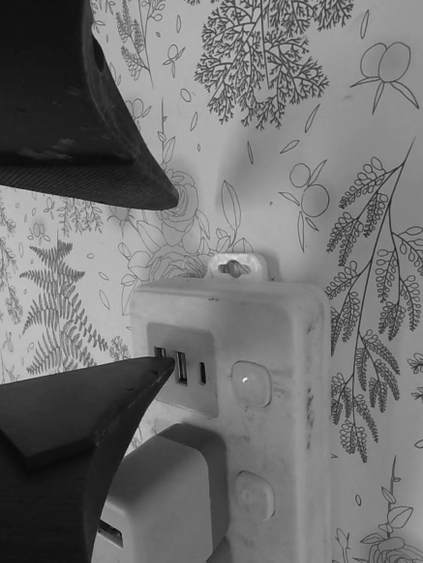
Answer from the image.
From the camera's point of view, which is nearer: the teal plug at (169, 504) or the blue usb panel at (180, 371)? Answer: The teal plug, it seems.
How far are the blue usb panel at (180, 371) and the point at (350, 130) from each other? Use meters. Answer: roughly 0.106 m
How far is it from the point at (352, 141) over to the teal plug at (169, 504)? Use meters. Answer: That's roughly 0.129 m.
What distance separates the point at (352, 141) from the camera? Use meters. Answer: Somewhere near 0.126 m.
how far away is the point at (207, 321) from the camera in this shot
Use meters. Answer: That's 0.136 m.
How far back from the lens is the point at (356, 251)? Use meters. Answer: Approximately 0.131 m.
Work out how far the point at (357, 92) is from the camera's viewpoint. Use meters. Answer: Around 0.122 m.
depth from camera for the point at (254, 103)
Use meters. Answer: 0.145 m.
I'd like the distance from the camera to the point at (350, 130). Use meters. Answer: About 0.125 m from the camera.
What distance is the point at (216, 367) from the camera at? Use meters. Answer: Roughly 0.136 m.
